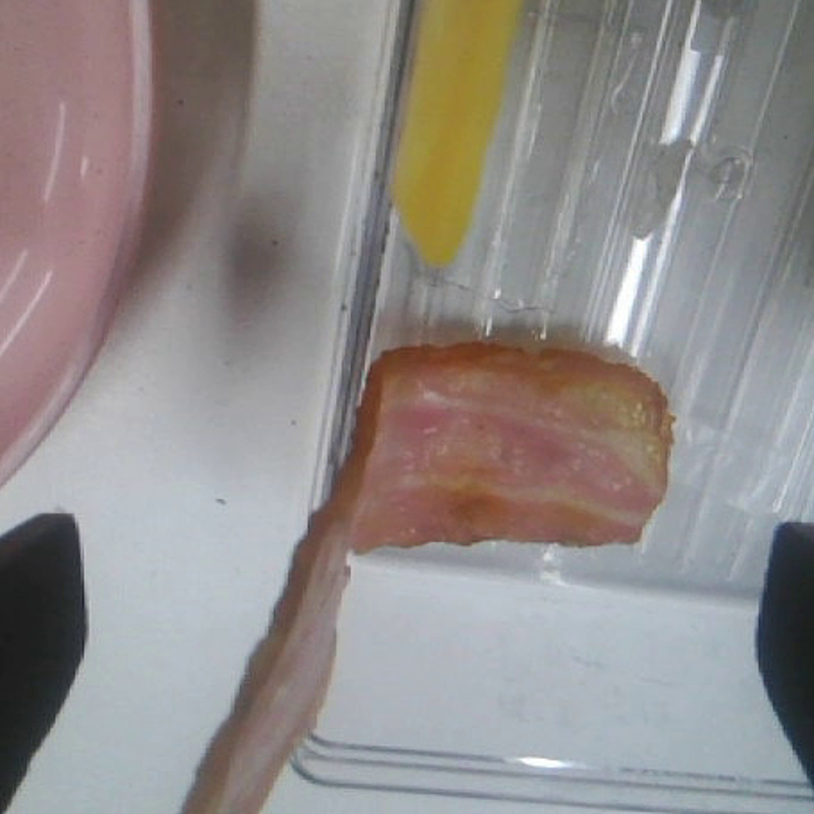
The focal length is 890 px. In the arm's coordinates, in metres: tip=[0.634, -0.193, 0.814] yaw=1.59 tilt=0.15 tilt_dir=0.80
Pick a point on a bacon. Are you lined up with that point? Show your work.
Bacon: at (483, 439)
Spot straight below the gripper: (396, 391)
Offset right in the image ≈ 0.018 m
Offset up in the image ≈ -0.012 m
Image right, in the arm's axes = (cos(yaw), sin(yaw)) = (cos(1.59), sin(1.59)) = (-0.019, 1.000)
Image up, in the arm's axes = (-sin(yaw), cos(yaw)) = (-1.000, -0.019)
Move = offset right × image right + offset up × image up = 0.018 × (-0.019, 1.000) + (-0.012) × (-1.000, -0.019) = (0.012, 0.018) m
New position = tip + move = (0.634, -0.193) + (0.012, 0.018) = (0.646, -0.175) m
Length of the move = √(0.012² + 0.018²) = 0.022 m
Lined up (within 0.02 m)? 0.022 ≥ 0.02, so no
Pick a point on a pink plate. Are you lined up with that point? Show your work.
Pink plate: at (22, 52)
Spot straight below the gripper: (396, 391)
Offset right in the image ≈ -0.060 m
Offset up in the image ≈ 0.058 m
Image right, in the arm's axes = (cos(yaw), sin(yaw)) = (cos(1.59), sin(1.59)) = (-0.019, 1.000)
Image up, in the arm's axes = (-sin(yaw), cos(yaw)) = (-1.000, -0.019)
Move = offset right × image right + offset up × image up = -0.060 × (-0.019, 1.000) + 0.058 × (-1.000, -0.019) = (-0.057, -0.061) m
New position = tip + move = (0.634, -0.193) + (-0.057, -0.061) = (0.577, -0.254) m
Length of the move = √((-0.057)² + (-0.061)²) = 0.083 m
Lined up (within 0.02 m)? 0.083 ≥ 0.02, so no
